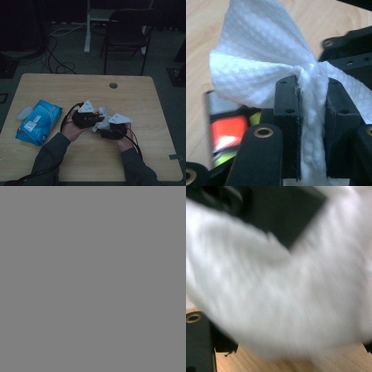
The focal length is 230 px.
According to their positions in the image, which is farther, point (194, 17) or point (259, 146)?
point (194, 17)

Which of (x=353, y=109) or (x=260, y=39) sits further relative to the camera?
(x=260, y=39)

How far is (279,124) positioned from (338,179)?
31mm

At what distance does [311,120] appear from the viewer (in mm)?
88

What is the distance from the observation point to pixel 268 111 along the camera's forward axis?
0.287 feet

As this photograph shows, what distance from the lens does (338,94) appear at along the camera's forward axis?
0.089 m

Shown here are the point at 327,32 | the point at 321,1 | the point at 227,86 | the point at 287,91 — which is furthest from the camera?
the point at 321,1

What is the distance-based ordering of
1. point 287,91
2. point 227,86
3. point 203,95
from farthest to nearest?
point 203,95 > point 227,86 > point 287,91

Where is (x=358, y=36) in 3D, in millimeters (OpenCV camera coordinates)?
(51, -36, 148)

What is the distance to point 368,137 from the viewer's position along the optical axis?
0.067 m

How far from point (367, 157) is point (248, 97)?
0.211ft

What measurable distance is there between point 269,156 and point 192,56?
0.878 ft

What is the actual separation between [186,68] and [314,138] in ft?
0.779

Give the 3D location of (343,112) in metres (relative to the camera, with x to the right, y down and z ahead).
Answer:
(0.022, 0.007, 0.078)

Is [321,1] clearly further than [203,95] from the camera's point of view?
Yes

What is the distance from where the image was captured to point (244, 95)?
0.112 m

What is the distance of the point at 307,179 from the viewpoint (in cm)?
8.6

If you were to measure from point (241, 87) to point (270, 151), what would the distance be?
54mm

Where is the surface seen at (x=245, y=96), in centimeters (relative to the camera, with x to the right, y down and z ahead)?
(-1.6, 0.2, 11.2)

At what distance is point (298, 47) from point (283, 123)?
0.058 m

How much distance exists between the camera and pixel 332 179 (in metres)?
0.084

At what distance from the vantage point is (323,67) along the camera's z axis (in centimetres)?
10.8

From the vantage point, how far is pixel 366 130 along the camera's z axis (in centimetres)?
7.0
